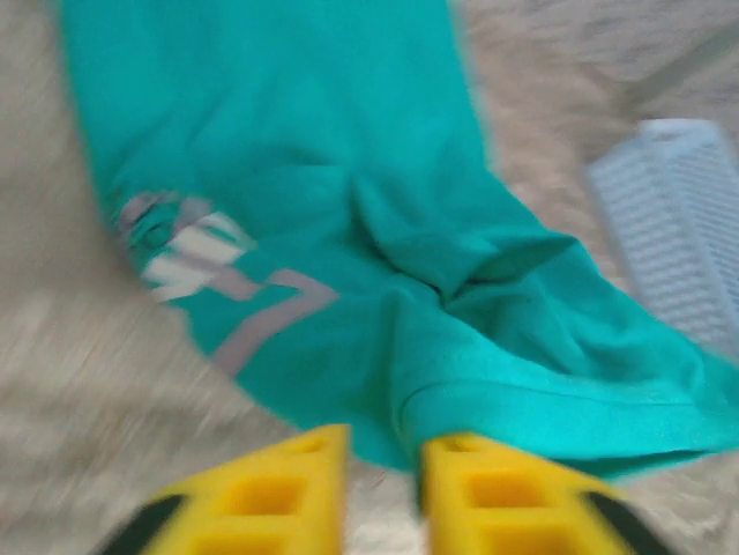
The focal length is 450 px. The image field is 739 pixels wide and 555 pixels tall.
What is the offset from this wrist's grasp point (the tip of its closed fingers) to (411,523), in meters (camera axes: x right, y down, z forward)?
(0.021, 0.118, 0.189)

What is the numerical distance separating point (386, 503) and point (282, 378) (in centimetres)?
13.2

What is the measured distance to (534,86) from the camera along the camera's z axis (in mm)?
543

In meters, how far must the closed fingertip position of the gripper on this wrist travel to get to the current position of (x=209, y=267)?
0.166

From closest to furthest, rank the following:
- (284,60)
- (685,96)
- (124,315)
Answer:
(124,315) → (284,60) → (685,96)

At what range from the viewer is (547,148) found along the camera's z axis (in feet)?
1.693

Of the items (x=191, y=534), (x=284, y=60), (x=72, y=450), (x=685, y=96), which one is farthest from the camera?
(x=685, y=96)

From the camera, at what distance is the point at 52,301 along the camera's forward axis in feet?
0.701

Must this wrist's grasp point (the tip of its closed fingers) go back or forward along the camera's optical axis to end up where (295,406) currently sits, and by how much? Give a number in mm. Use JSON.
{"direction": "forward", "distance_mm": 97}

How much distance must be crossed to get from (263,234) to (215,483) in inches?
8.26

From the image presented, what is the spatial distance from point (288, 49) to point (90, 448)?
0.951 ft

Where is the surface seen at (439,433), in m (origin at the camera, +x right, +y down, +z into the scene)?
(0.012, 0.030, 0.087)

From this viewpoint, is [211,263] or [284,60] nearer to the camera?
[211,263]

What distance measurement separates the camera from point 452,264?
27.2 cm

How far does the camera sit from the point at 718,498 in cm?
49.6

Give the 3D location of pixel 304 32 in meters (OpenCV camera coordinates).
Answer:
(-0.056, -0.192, 0.352)

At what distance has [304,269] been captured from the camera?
0.256 m

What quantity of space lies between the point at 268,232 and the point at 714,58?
767 millimetres

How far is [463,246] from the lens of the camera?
27.4 cm

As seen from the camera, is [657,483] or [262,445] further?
[657,483]

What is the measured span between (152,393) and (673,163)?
0.748m

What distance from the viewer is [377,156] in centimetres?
35.3

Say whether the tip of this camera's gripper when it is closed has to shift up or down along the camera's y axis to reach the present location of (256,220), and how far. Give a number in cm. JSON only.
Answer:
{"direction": "up", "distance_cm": 6.9}

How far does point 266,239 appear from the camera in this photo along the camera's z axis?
26.1 centimetres

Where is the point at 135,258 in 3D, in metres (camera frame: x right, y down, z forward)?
(-0.125, -0.010, 0.235)

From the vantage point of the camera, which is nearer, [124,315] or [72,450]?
[72,450]

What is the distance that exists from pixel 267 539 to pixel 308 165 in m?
0.272
